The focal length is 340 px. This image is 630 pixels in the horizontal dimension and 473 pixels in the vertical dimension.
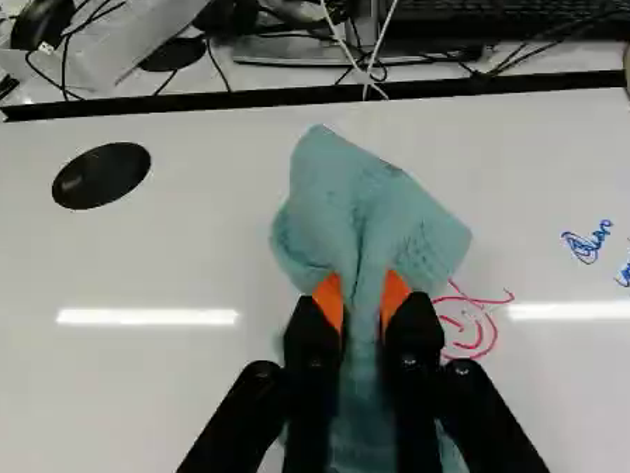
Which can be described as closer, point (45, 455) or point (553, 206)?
point (45, 455)

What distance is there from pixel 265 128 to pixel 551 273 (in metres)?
0.295

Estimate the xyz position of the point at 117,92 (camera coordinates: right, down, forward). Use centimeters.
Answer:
(-23.2, -17.2, 42.3)

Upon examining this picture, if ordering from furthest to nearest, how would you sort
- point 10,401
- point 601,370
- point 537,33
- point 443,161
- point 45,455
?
point 537,33 → point 443,161 → point 10,401 → point 45,455 → point 601,370

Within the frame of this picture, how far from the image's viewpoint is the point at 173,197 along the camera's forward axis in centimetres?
31.5

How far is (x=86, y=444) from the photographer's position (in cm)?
20.7

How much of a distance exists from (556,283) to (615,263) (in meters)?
0.051

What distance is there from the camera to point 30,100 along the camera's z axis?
431 millimetres

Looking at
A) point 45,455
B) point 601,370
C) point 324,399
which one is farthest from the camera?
point 45,455

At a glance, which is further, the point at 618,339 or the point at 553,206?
the point at 553,206

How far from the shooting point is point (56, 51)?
40.2cm

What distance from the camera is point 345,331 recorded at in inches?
5.54

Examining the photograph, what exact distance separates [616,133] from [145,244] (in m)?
0.443

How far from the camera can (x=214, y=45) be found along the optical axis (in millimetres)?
464

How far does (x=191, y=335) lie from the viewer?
0.237 meters

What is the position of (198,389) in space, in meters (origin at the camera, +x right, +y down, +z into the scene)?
(-0.069, 0.092, 0.216)

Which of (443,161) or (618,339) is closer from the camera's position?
(618,339)

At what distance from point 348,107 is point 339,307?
28.1 centimetres

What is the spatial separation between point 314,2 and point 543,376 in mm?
551

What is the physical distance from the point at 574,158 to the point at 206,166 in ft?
1.136

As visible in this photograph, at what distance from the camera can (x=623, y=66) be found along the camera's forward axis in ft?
1.096

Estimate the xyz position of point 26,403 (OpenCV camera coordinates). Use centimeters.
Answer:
(-17.4, 10.1, 22.6)

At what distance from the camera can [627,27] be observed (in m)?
0.351
